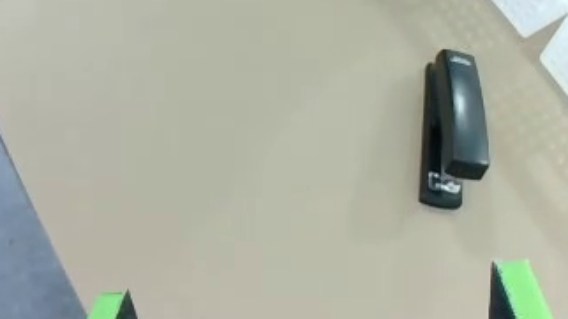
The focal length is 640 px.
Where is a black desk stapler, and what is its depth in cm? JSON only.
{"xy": [457, 143], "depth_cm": 42.0}
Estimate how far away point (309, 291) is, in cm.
41.9
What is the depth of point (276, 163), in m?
0.457
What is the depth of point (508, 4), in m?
0.534
